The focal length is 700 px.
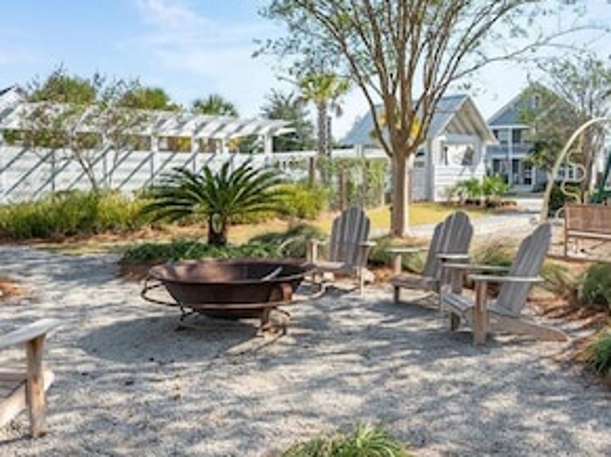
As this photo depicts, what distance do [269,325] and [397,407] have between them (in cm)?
224

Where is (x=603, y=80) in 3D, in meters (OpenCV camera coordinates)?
(11.52, -5.71, 25.72)

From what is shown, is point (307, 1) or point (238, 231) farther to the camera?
point (238, 231)

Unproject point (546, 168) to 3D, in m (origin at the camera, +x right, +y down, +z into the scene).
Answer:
(12.26, -3.03, 34.18)

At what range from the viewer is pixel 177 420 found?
14.3ft

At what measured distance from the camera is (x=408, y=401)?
466cm

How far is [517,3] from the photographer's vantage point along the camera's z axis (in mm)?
11548

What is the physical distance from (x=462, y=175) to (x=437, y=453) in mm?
27717

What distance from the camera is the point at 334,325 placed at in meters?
6.86

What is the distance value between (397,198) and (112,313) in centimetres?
627

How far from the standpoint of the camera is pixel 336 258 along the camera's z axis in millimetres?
8897

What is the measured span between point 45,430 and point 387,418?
200cm

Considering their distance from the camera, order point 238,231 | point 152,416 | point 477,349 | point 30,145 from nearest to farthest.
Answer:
point 152,416 → point 477,349 → point 238,231 → point 30,145

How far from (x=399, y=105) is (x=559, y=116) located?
63.5ft

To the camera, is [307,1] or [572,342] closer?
[572,342]

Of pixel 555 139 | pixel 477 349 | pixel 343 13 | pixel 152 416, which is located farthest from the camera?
pixel 555 139

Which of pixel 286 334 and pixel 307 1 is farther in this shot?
pixel 307 1

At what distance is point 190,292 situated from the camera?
605 cm

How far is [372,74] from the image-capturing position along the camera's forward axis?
12.9 m

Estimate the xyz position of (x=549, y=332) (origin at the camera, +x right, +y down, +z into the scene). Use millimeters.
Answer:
(2066, 876, 5760)

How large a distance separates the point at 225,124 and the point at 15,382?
19.5 metres

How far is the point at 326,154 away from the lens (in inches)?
971

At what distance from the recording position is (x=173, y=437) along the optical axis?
4.08 meters
